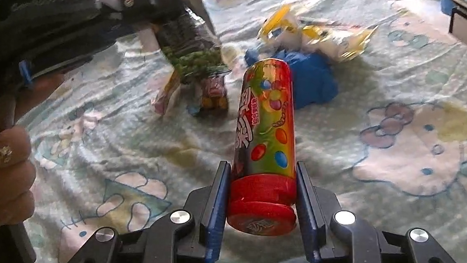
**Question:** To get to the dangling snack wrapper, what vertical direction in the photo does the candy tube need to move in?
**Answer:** up

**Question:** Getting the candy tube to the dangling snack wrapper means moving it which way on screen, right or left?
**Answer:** left

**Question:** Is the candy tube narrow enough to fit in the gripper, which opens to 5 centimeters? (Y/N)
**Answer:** Y

